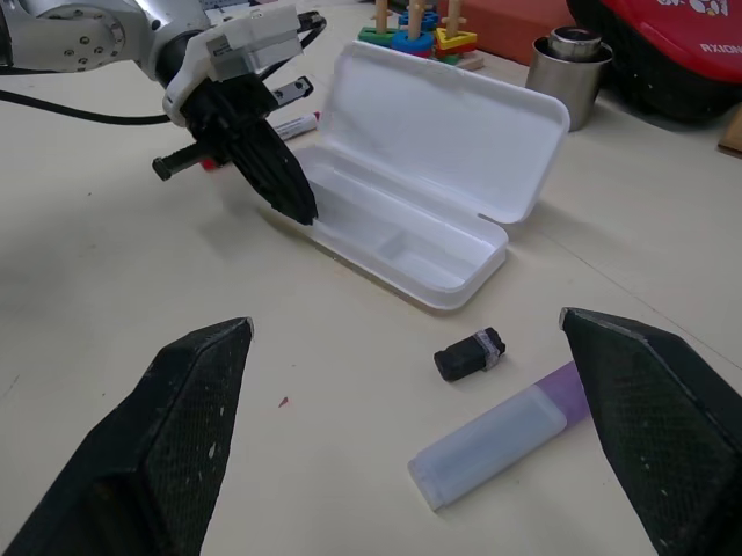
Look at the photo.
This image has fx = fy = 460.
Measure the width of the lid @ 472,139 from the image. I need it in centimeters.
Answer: 9.1cm
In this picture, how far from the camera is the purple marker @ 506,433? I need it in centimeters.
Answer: 22.8cm
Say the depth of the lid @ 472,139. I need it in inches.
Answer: 13.1in
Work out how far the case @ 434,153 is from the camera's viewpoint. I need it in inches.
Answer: 13.9in
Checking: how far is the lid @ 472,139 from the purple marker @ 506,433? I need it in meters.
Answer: 0.208m
